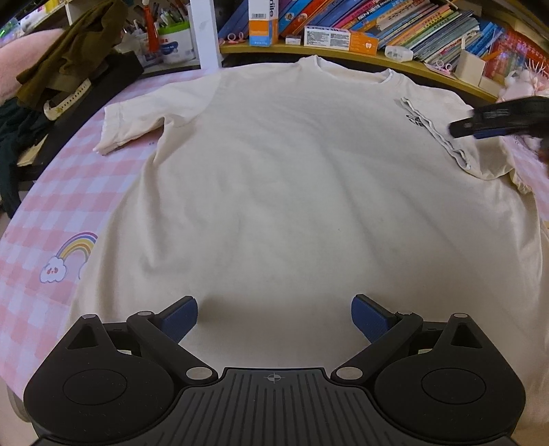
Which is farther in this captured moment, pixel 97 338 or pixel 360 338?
pixel 360 338

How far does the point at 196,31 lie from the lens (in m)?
0.358

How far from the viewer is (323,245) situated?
0.593 ft

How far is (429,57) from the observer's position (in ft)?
1.242

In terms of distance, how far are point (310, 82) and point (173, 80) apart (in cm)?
26.5

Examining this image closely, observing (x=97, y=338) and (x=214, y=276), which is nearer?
(x=97, y=338)

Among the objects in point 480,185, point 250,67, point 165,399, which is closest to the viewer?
point 165,399

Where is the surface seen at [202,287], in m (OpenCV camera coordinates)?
(-0.047, 0.034, 0.164)

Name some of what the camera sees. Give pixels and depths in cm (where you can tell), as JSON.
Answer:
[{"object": "cream T-shirt", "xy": [275, 178], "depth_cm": 22.1}, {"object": "counter", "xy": [41, 206]}, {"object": "bookshelf", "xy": [341, 54], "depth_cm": 38.7}]

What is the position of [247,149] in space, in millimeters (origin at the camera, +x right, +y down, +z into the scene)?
(-27, -87, 248)

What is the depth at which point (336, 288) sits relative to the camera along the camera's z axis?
0.162 m

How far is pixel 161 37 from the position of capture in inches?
16.07

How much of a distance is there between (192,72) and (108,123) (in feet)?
0.680

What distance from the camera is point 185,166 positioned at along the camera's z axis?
0.235 metres

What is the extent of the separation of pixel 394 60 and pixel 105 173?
20.99 inches

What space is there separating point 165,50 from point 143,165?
0.421 meters

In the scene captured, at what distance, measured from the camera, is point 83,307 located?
5.95 inches

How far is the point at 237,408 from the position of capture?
0.156 feet
